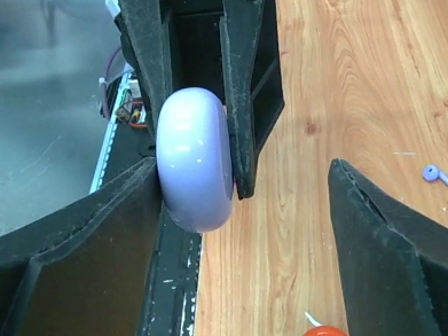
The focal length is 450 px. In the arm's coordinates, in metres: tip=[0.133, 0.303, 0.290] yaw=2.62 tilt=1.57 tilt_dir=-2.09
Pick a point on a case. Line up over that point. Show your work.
Case: pixel (196, 157)
Where the gripper would land: (250, 194)
Offset right in the picture ≈ -0.013 m
Offset up in the picture ≈ -0.005 m, ignoring height (the point only appears above the landing spot because of the viewpoint)
Picture right, in the arm's axes = (cos(yaw), sin(yaw)) = (cos(2.62), sin(2.62)) = (-0.867, 0.498)
Picture up, in the arm's axes = (-sin(yaw), cos(yaw)) = (-0.498, -0.867)
Move = offset right × picture right + offset up × picture up = -0.013 × (-0.867, 0.498) + (-0.005) × (-0.498, -0.867) = (0.014, -0.002) m
Goal = tip + move = (0.133, 0.303) + (0.014, -0.002) = (0.147, 0.301) m
Distance to move = √(0.014² + (-0.002)²) = 0.014 m
Lined up before the move (within 0.02 m)? 0.014 < 0.02, so yes
